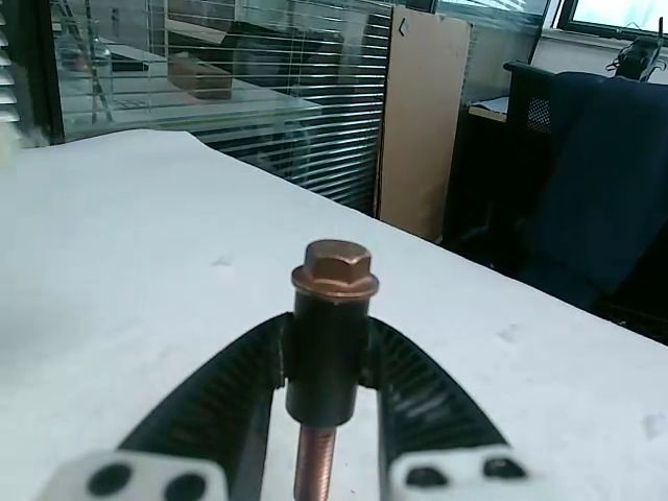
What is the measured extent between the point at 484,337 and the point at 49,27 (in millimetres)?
539

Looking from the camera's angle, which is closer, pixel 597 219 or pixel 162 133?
pixel 597 219

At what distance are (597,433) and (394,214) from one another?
3.088 feet

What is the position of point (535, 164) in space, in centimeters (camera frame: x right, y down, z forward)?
(21.4, -8.2, 49.3)

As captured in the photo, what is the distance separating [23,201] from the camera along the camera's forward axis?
1.495 ft

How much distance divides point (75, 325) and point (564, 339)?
1.155 feet

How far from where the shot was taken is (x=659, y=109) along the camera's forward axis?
38.2cm

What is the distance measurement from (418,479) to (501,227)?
56.1 centimetres

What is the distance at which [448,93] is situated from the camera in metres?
1.145

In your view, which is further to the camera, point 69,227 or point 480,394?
point 69,227

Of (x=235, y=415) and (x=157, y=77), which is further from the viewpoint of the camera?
(x=157, y=77)

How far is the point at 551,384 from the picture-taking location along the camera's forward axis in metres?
0.317

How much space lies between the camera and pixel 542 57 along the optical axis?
1822mm

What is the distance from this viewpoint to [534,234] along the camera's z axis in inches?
17.62

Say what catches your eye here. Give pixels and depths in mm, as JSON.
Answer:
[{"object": "copper bolt", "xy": [332, 269], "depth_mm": 116}, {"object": "black sleeve", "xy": [326, 365], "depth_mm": 121}]

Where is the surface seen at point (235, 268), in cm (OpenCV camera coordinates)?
(-7.9, 2.1, 39.7)

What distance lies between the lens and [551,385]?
0.316 m

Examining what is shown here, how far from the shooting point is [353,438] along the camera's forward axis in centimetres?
26.8
